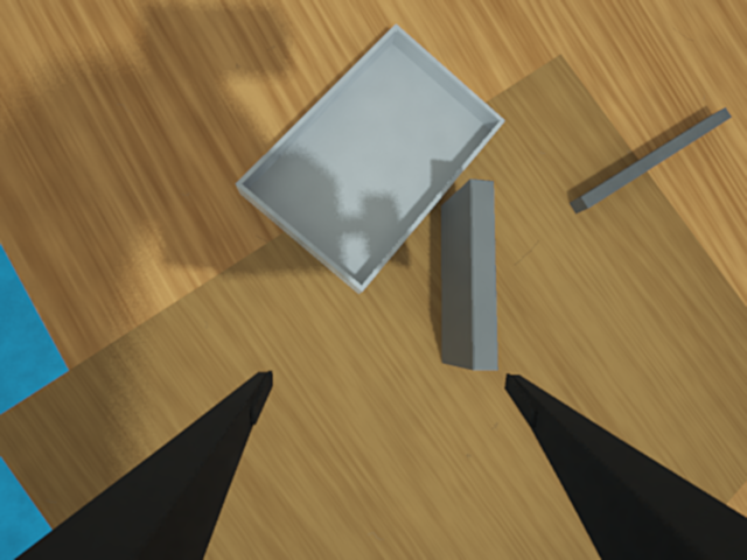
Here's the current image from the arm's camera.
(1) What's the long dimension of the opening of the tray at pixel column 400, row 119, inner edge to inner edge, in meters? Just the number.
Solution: 0.135
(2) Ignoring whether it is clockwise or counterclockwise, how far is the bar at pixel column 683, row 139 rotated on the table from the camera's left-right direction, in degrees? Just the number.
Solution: 32
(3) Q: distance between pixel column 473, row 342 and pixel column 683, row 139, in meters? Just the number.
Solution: 0.221
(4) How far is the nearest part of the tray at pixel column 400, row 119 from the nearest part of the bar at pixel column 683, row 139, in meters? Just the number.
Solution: 0.068
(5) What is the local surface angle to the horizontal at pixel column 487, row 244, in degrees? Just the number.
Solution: 0
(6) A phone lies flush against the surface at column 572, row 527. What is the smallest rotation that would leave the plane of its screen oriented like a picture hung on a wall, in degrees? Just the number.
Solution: 90
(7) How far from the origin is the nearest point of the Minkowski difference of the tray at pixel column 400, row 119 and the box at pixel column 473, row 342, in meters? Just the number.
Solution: 0.004
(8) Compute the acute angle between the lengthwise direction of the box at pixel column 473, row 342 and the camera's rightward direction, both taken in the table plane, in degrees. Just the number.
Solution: 89
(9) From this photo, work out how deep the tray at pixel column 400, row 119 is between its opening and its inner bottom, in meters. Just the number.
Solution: 0.012
